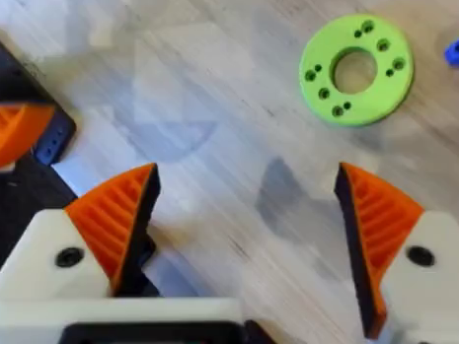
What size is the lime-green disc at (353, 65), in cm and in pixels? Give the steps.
Actual size: about 8.8 cm
Edges: (331, 21), (380, 118)
Size in pixels = sqrt((380 - 331)^2 + (118 - 21)^2) = 109 px
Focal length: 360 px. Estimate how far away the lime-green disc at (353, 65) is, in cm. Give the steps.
Depth = focal length * actual size / size in pixels = 360 * 8.8 / 109 = 29.1 cm
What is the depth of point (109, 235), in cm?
13.1
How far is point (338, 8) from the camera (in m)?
0.31
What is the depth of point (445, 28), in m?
0.28
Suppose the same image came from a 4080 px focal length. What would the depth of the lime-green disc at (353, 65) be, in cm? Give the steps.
Depth = focal length * actual size / size in pixels = 4080 * 8.8 / 109 = 329.4 cm
